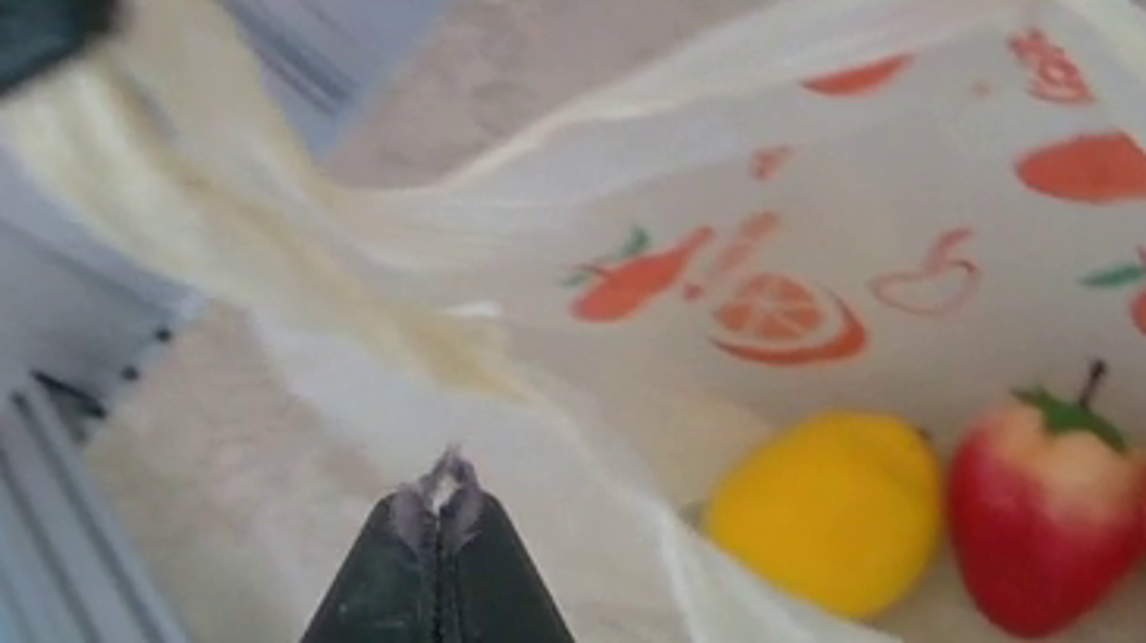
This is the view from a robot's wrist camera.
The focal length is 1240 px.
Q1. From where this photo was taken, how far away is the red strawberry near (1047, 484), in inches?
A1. About 15.2 inches from the camera.

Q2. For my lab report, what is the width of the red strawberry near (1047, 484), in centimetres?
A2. Just about 6.2 centimetres.

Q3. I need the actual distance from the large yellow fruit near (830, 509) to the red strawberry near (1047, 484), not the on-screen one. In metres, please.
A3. Just about 0.067 metres.

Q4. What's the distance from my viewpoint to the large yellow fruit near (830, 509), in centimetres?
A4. About 40.6 centimetres from the camera.

